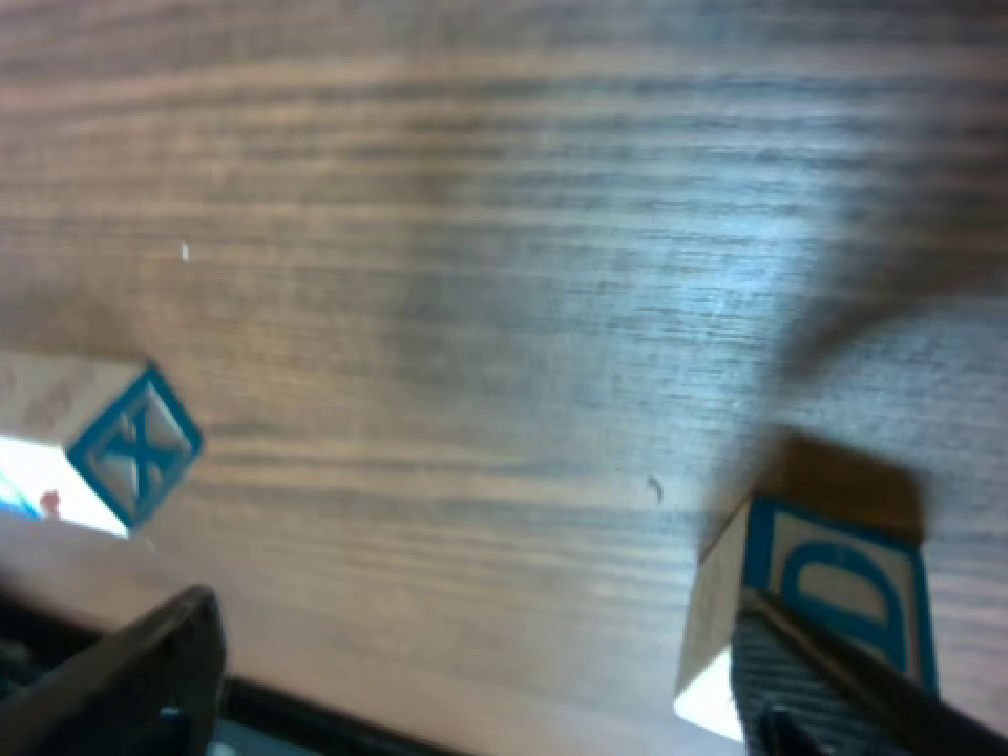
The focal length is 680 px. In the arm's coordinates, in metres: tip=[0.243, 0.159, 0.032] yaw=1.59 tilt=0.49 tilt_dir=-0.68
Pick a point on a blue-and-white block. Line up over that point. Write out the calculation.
Blue-and-white block: pixel (57, 433)
Where the gripper would land: (551, 411)
Error right in the picture ≈ -0.101 m
Error up in the picture ≈ -0.020 m
Picture right, in the arm's axes = (cos(yaw), sin(yaw)) = (cos(1.59), sin(1.59)) = (-0.019, 1.000)
Picture up, in the arm's axes = (-sin(yaw), cos(yaw)) = (-1.000, -0.019)
Move = error right × picture right + error up × picture up = -0.101 × (-0.019, 1.000) + (-0.020) × (-1.000, -0.019) = (0.022, -0.101) m
Goal = tip + move = (0.243, 0.159) + (0.022, -0.101) = (0.265, 0.058) m
Length of the move = √(0.022² + (-0.101)²) = 0.103 m
Lined up to begin with (within 0.02 m)? 0.103 ≥ 0.02, so no
